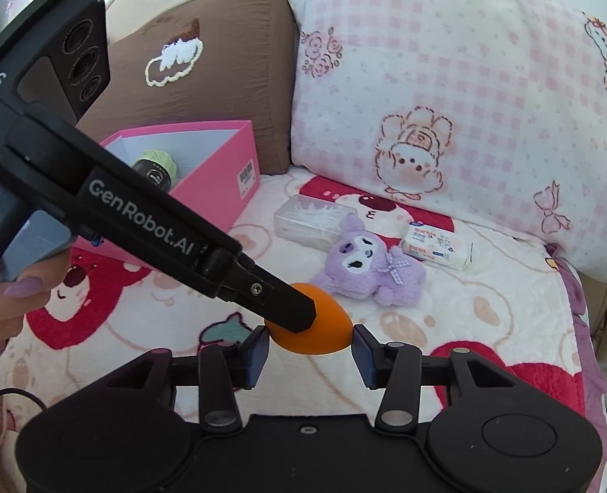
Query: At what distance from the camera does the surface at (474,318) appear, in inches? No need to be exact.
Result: 10 in
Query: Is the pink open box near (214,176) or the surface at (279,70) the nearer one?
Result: the pink open box near (214,176)
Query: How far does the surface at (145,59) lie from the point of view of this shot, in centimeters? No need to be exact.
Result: 45 cm
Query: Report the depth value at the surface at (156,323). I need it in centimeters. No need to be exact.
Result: 28 cm
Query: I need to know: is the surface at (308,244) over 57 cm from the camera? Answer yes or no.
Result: no
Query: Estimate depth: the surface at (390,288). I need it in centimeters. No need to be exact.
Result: 27 cm
